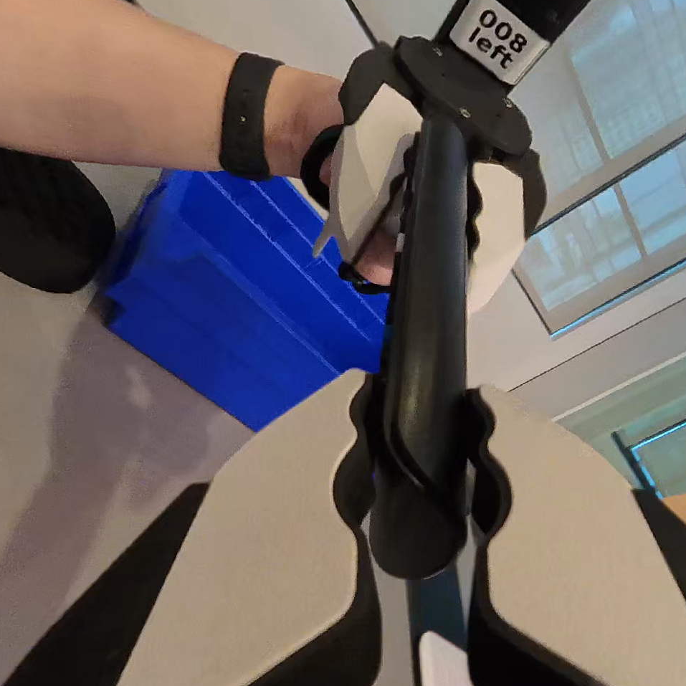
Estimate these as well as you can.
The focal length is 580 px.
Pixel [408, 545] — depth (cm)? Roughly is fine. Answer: Somewhere near 11 cm.
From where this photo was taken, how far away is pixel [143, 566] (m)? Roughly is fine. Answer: It's about 0.08 m away.
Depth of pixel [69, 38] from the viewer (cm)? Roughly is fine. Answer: It's 34 cm away.
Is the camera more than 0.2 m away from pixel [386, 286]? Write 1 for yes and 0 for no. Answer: 1
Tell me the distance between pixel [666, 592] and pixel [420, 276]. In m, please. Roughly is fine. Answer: Close to 0.09 m.
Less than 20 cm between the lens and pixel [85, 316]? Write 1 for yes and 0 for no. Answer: 0
